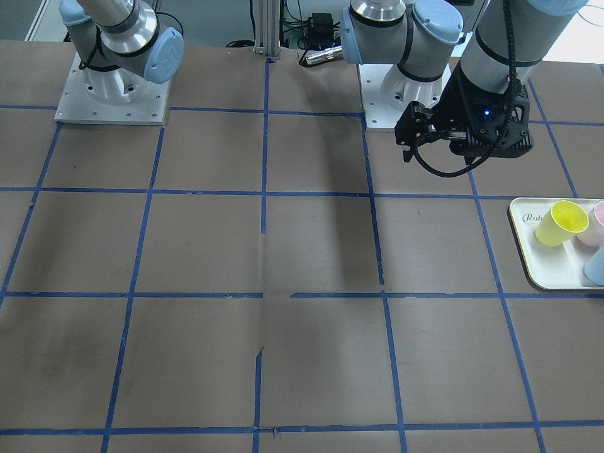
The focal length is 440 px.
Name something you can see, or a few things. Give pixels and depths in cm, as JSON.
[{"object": "cream plastic tray", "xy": [559, 267], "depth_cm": 91.0}, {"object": "yellow cup", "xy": [565, 219], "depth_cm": 92.1}]
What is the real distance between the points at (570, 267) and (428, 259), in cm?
29.7
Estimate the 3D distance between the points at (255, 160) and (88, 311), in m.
0.471
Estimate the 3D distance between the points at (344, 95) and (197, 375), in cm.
76.7
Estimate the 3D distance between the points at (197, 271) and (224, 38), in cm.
176.5
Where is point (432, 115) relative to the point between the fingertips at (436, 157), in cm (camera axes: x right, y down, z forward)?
-3.4, -3.8, -9.1
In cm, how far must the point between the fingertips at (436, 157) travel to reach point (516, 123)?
11.8
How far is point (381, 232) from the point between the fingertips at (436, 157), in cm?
31.7
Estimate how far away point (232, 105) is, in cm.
109.9
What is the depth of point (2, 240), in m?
0.884
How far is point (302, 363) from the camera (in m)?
0.793
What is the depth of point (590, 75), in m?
1.214
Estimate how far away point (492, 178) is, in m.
1.024
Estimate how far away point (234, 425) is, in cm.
73.7
